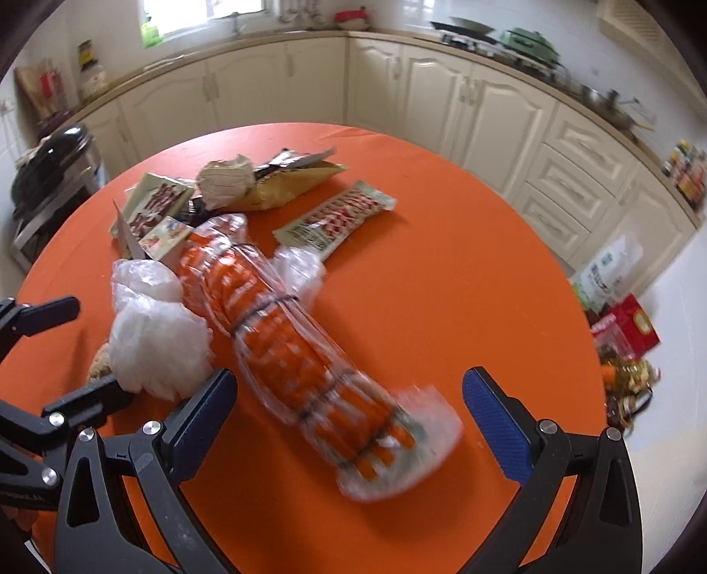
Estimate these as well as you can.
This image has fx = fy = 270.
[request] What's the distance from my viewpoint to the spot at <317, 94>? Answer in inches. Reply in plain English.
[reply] The spot at <317, 94> has a depth from the camera of 48.2 in.
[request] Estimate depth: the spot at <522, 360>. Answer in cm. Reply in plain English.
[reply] The range from the camera to the spot at <522, 360> is 12.1 cm.
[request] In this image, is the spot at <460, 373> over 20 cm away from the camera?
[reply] Nope
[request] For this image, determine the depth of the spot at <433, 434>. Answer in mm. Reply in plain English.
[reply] From the lens, the spot at <433, 434> is about 84 mm away.
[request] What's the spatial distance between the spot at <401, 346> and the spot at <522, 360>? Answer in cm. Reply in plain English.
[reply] Going straight from the spot at <401, 346> to the spot at <522, 360> covers 6.9 cm.
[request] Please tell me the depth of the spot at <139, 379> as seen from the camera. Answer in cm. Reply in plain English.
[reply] Looking through the camera, the spot at <139, 379> is about 8.1 cm away.
